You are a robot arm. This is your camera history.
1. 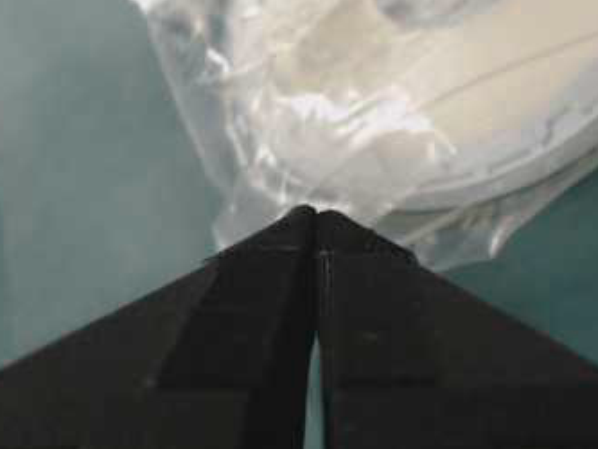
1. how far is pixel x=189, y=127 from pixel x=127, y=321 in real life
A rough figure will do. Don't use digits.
twelve inches
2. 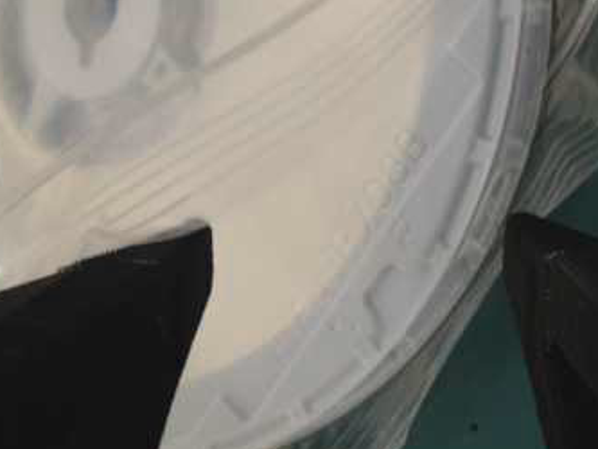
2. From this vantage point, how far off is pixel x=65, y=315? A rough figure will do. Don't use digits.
four inches
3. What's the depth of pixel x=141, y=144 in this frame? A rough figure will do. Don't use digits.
nine inches
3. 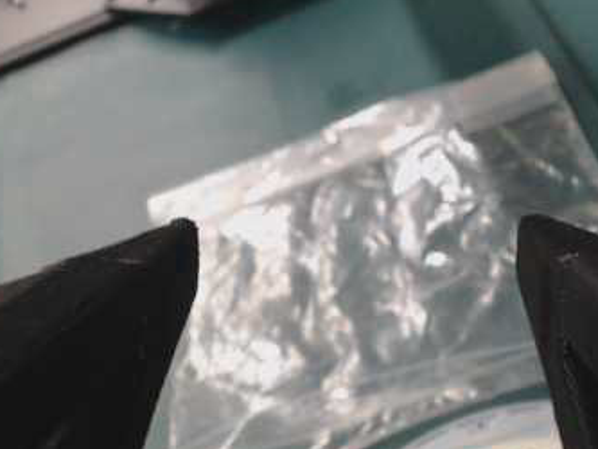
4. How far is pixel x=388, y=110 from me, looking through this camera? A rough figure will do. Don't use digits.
twenty-four inches
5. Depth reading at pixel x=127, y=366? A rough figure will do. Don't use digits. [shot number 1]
four inches
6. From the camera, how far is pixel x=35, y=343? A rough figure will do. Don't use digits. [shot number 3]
four inches
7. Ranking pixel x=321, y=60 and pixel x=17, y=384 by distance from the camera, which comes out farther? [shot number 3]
pixel x=321, y=60
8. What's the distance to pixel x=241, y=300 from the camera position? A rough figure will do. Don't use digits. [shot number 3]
twenty-two inches
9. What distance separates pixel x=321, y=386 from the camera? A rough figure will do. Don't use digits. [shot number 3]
twenty inches
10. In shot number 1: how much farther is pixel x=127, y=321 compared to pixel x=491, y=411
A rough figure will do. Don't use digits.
one inch
